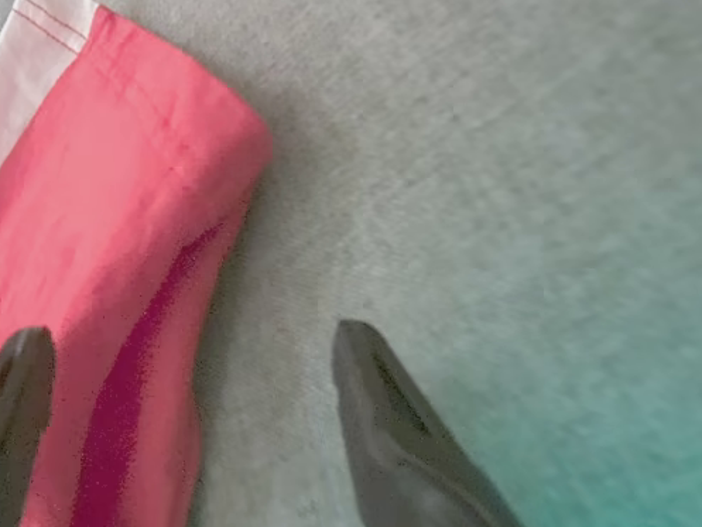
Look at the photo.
**Looking at this photo, what's the depth of the garment at pixel (69, 293)?
A. 0.096 m
B. 0.206 m
C. 0.065 m
D. 0.140 m**
D

**Looking at this photo, what's the depth of the spot at pixel (52, 91)?
A. 0.208 m
B. 0.328 m**
A

**Looking at this photo, what's the depth of the spot at pixel (286, 447)?
A. 0.123 m
B. 0.254 m
C. 0.029 m
D. 0.060 m**
A

**Looking at this photo, what's the depth of the spot at pixel (620, 329)?
A. 0.052 m
B. 0.095 m
C. 0.029 m**
B

**Looking at this photo, what's the depth of the spot at pixel (2, 427)?
A. 0.080 m
B. 0.307 m
C. 0.156 m**
A

**Looking at this photo, what's the depth of the spot at pixel (7, 430)?
A. 0.080 m
B. 0.131 m**
A

